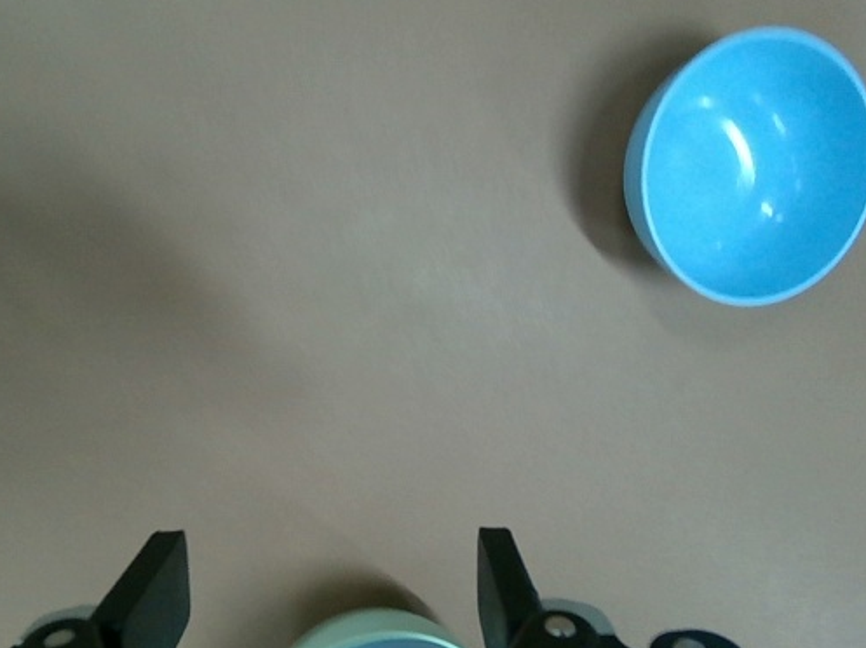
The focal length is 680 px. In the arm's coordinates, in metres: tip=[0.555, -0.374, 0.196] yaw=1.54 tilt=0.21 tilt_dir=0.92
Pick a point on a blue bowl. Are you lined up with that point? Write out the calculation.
Blue bowl: pixel (751, 154)
Spot straight below the gripper: (290, 340)
Offset right in the image ≈ 0.255 m
Offset up in the image ≈ 0.093 m
Image right, in the arm's axes = (cos(yaw), sin(yaw)) = (cos(1.54), sin(1.54)) = (0.031, 1.000)
Image up, in the arm's axes = (-sin(yaw), cos(yaw)) = (-1.000, 0.031)
Move = offset right × image right + offset up × image up = 0.255 × (0.031, 1.000) + 0.093 × (-1.000, 0.031) = (-0.085, 0.258) m
New position = tip + move = (0.555, -0.374) + (-0.085, 0.258) = (0.470, -0.116) m
Length of the move = √((-0.085)² + 0.258²) = 0.272 m
Lined up (within 0.02 m)? 0.272 ≥ 0.02, so no
